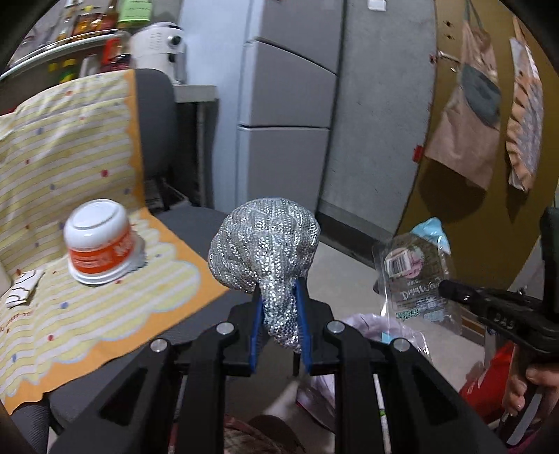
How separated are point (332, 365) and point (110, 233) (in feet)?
0.995

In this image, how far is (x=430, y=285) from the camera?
19.0 cm

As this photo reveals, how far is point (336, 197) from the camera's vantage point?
110.3cm

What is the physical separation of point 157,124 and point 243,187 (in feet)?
1.087

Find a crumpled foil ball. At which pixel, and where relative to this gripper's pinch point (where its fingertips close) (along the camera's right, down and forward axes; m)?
(265, 253), offset (-0.007, -0.026, -0.021)

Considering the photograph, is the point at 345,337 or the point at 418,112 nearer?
the point at 345,337

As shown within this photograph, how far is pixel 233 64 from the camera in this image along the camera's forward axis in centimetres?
47.0

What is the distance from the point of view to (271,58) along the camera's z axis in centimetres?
45.5

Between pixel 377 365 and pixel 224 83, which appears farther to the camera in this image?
pixel 224 83

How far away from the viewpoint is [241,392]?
0.506 metres

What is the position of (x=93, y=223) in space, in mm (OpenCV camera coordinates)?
(-255, -17, 214)

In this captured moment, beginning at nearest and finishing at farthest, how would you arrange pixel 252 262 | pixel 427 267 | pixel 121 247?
pixel 252 262, pixel 427 267, pixel 121 247

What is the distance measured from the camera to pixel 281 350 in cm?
64.6

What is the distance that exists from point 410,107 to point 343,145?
1.287 feet

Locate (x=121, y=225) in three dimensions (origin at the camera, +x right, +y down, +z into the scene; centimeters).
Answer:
(-22.6, -1.4, 24.9)

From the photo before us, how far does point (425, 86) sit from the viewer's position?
1.922ft

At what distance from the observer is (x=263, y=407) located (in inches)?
18.62

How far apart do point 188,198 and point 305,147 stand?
0.480 metres
